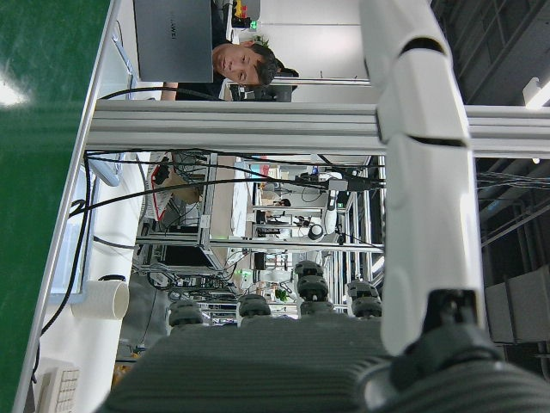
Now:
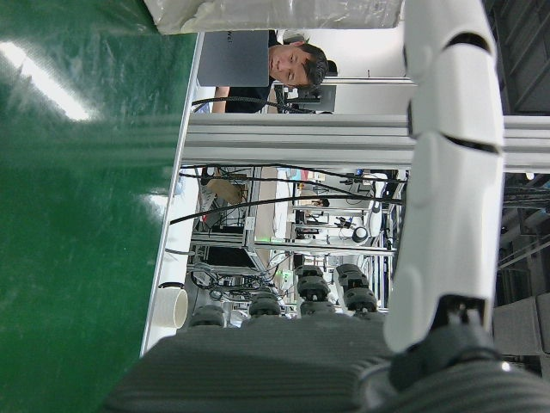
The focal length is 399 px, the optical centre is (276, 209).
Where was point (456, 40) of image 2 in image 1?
moved
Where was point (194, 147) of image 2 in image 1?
[115, 131]
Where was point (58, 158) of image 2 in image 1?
out of view
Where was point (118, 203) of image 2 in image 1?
[1, 166]
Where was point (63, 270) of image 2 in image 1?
out of view
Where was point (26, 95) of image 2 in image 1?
out of view
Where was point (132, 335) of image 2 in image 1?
[24, 295]
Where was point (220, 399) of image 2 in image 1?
on the gripper
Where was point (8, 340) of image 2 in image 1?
out of view
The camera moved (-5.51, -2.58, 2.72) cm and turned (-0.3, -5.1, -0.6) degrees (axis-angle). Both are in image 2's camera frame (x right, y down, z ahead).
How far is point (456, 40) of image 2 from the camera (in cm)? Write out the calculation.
Same point in image 1: it moved, so can't triangulate
Estimated depth ≈ 8.3 cm
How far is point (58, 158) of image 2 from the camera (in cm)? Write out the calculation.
Same point in image 1: out of view, so can't triangulate
Estimated depth ≈ 17.8 cm
